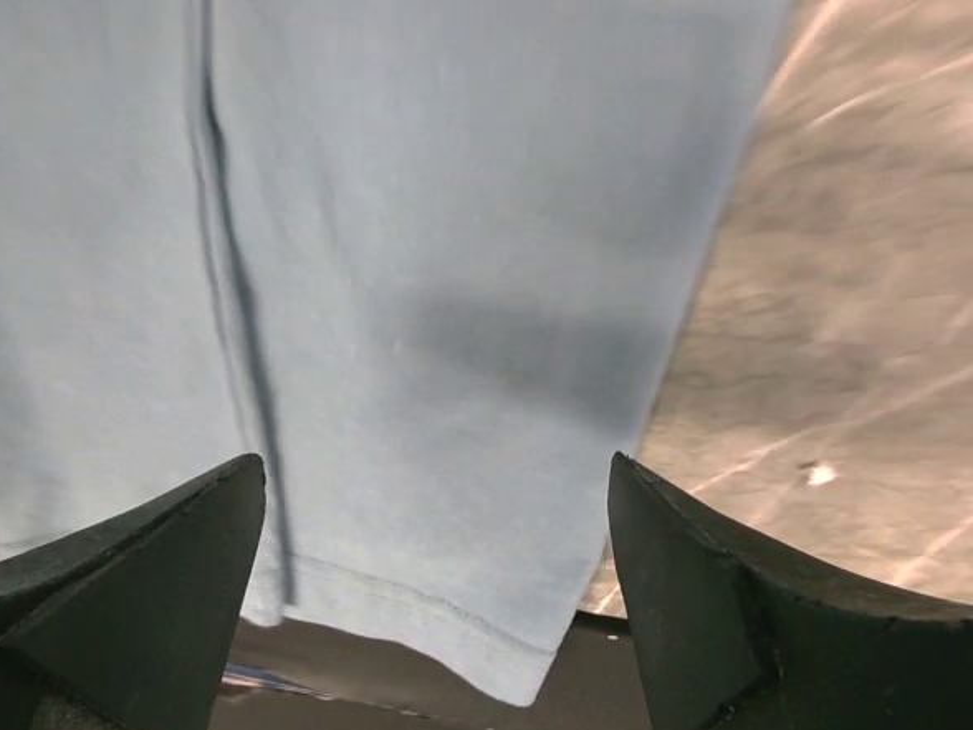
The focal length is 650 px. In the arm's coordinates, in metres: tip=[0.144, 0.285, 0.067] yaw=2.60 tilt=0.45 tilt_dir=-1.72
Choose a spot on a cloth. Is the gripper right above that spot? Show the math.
Cloth: at (374, 244)
Spot straight below the gripper: (477, 369)
Gap right in the image ≈ -0.031 m
Gap up in the image ≈ 0.038 m
Image right, in the arm's axes = (cos(yaw), sin(yaw)) = (cos(2.60), sin(2.60)) = (-0.857, 0.516)
Image up, in the arm's axes = (-sin(yaw), cos(yaw)) = (-0.516, -0.857)
Move = gap right × image right + gap up × image up = -0.031 × (-0.857, 0.516) + 0.038 × (-0.516, -0.857) = (0.007, -0.049) m
Goal = tip + move = (0.144, 0.285) + (0.007, -0.049) = (0.151, 0.236) m
Distance to move = √(0.007² + (-0.049)²) = 0.049 m
Lined up (within 0.02 m)? 0.049 ≥ 0.02, so no
